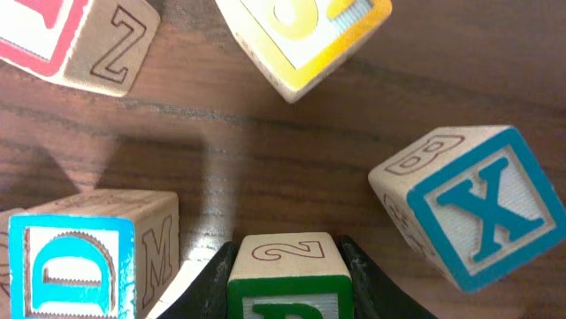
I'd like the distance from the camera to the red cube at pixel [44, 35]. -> Maybe 0.062 metres.
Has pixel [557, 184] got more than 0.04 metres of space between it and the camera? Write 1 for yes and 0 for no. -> 1
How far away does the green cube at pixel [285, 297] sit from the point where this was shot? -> Around 0.068 metres.
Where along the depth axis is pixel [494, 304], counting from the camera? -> Looks like 0.100 metres.
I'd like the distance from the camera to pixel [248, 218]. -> Looks like 0.097 metres.
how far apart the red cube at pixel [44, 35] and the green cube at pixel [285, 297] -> It's about 0.079 metres.
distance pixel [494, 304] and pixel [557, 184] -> That's roughly 0.046 metres.
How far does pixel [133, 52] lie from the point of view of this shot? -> Somewhere near 0.085 metres.
